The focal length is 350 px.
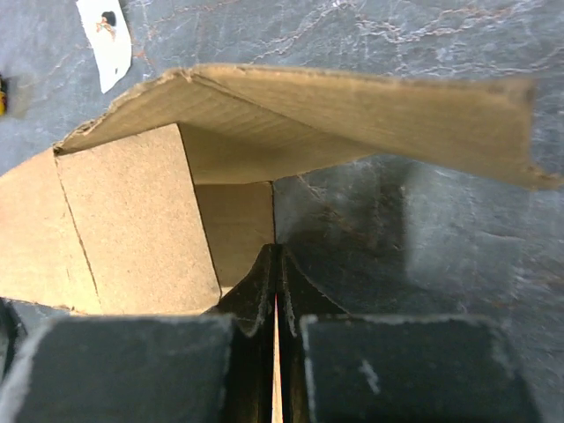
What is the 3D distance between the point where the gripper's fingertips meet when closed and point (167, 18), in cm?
17.1

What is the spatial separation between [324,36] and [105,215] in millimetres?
112

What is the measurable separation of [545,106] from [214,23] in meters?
0.162

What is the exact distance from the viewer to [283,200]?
155mm

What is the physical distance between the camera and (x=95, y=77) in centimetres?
27.8

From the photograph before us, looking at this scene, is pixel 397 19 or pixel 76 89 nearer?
pixel 397 19

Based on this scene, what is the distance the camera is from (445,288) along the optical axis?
0.370 feet

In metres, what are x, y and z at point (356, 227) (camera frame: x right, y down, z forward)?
(0.029, 0.006, 0.133)

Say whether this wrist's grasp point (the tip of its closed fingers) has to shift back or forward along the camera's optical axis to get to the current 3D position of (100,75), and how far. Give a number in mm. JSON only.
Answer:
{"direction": "forward", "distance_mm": 124}

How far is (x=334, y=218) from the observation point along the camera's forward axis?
139mm

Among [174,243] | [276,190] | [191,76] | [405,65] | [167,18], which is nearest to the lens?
[191,76]

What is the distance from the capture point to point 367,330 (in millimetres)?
34

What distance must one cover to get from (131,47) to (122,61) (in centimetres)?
1.3

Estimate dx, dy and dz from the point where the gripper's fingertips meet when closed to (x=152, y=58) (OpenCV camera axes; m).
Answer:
(-0.082, -0.119, 0.076)

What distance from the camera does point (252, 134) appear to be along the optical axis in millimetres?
95

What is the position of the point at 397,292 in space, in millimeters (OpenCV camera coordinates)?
(42, 29, 123)

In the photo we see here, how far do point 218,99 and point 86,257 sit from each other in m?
0.062

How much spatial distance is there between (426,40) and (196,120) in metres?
0.088

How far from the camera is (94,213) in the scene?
93mm

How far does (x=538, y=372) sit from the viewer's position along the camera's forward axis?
0.031 metres

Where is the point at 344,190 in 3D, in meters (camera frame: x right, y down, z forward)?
(0.025, -0.008, 0.137)

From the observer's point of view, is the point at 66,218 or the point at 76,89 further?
the point at 76,89

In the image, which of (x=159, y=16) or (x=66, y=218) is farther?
(x=159, y=16)

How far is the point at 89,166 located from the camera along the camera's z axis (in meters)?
0.091

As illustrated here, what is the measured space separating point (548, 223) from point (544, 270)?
0.014 meters

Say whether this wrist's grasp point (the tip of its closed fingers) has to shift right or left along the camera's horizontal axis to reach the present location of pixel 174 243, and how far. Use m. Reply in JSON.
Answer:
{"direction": "left", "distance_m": 0.025}

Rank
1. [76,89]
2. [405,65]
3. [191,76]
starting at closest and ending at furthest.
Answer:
[191,76] → [405,65] → [76,89]
